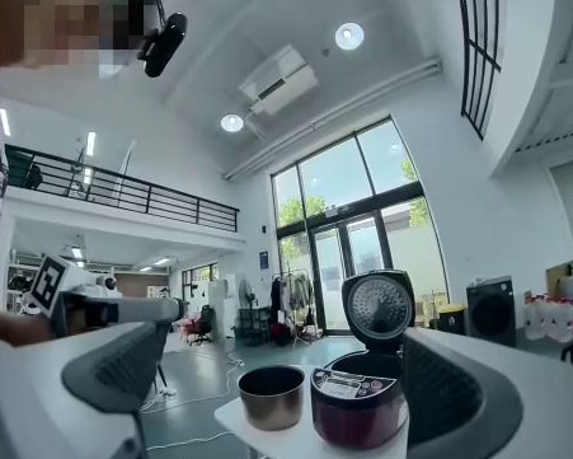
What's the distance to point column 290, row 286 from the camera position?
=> roughly 3.75 meters
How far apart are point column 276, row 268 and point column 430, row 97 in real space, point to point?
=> roughly 5.04 meters
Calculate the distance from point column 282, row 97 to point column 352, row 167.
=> roughly 2.16 meters
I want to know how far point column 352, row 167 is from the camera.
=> roughly 4.10 meters
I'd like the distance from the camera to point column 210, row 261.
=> roughly 6.18 meters
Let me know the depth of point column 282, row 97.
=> roughly 3.72 meters
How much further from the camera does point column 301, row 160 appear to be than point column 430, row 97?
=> roughly 2.05 meters
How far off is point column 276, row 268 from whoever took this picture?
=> roughly 4.57 meters
